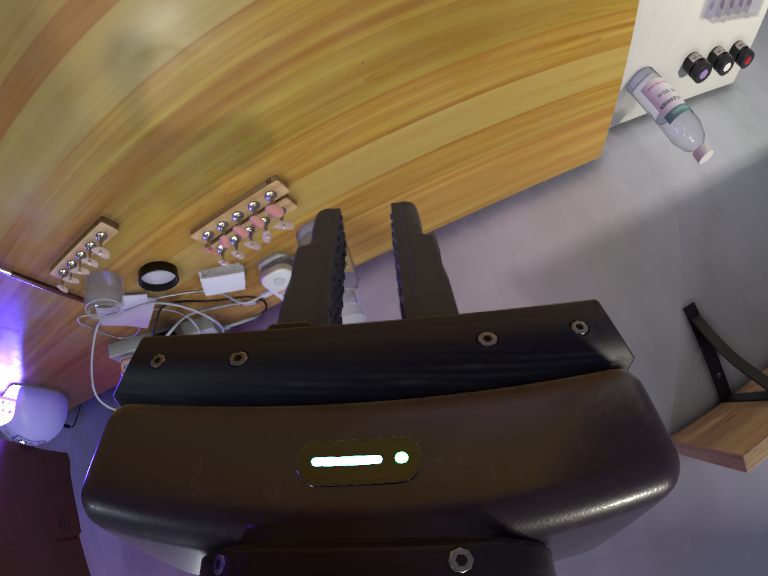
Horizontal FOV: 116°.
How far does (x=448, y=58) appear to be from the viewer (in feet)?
0.94

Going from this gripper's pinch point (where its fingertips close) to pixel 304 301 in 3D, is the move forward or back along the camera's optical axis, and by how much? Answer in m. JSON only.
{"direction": "back", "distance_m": 0.056}

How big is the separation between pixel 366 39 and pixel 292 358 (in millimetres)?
268

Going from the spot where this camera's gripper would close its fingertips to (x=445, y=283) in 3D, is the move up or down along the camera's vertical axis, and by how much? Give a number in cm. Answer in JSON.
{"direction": "down", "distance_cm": 2.6}

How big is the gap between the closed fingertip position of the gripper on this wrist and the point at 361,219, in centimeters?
32.2

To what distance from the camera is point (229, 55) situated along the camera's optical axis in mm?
219

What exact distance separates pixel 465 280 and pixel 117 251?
1.536 feet

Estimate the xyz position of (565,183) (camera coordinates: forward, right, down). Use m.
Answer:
(0.548, 0.293, -0.169)

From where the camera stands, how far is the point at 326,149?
0.34 metres

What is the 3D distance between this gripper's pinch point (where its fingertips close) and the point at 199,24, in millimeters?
189

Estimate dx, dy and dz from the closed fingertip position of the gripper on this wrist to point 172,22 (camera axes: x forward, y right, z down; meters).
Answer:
(0.015, -0.131, -0.146)

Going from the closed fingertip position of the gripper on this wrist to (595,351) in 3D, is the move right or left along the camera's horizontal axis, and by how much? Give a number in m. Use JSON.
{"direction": "right", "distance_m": 0.049}

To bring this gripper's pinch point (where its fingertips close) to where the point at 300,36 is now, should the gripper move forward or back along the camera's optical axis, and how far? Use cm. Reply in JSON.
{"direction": "forward", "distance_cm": 6.5}

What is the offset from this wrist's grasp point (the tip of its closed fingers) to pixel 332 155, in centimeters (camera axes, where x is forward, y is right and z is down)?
(19.4, -4.4, -10.3)

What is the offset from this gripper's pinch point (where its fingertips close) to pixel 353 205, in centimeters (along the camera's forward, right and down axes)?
(28.3, -2.9, -7.1)

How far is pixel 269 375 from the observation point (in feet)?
0.23

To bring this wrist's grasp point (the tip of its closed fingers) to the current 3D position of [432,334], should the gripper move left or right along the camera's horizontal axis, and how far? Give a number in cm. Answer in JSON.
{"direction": "right", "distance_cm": 1.7}

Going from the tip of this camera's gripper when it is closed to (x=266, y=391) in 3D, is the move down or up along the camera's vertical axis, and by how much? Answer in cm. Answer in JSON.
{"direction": "down", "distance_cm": 4.6}

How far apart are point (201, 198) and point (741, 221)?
79.2 centimetres

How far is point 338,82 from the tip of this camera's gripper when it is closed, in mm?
185
